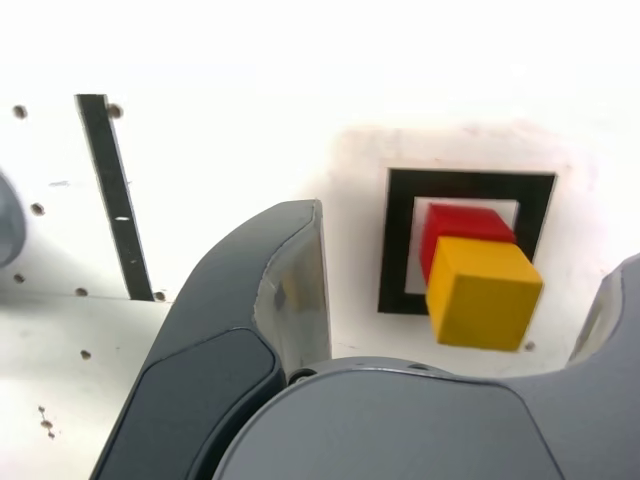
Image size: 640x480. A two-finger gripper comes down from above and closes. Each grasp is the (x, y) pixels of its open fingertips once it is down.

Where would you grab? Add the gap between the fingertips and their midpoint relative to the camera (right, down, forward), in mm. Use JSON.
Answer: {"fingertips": [[399, 253], [546, 297]], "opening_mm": 83, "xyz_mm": [83, 18, 206]}

